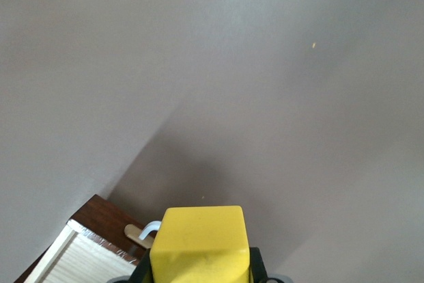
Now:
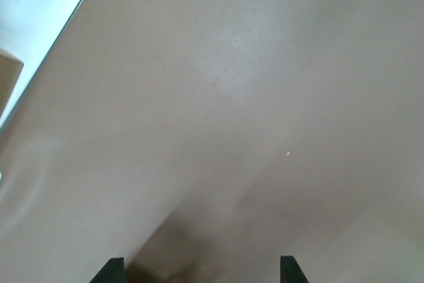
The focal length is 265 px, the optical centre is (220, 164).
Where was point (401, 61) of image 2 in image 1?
out of view
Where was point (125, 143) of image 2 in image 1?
[98, 26]
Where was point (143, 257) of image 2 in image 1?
[127, 183]
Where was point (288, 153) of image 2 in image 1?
[314, 43]
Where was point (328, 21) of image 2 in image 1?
out of view
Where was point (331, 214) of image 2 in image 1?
[362, 128]
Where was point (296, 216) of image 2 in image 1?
[320, 130]
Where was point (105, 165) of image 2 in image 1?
[73, 56]
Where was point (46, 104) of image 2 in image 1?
out of view
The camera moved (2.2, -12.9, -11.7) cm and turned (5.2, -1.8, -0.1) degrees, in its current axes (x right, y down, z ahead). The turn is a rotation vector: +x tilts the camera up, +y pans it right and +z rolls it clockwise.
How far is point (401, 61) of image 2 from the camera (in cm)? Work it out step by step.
In image 1: out of view, so can't triangulate
Depth ≈ 50.6 cm
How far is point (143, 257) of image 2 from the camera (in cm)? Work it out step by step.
In image 1: (127, 183)
Lens distortion: small
With the camera's turn undone = (127, 183) rotated by (-5.2, 1.8, 0.1) degrees = (135, 207)
Parallax in y = 207 - 257 = -50 px
Pixels from centre = 207 - 164 = 43 px
Depth = (focal length · move down - pixels from centre · move ahead) / parallax = (265 · (-12.9) - 43 · (-11.7)) / (-50) = (-3418.5 - (-503.1)) / (-50) = -2915.4 / (-50) = 58.3 cm
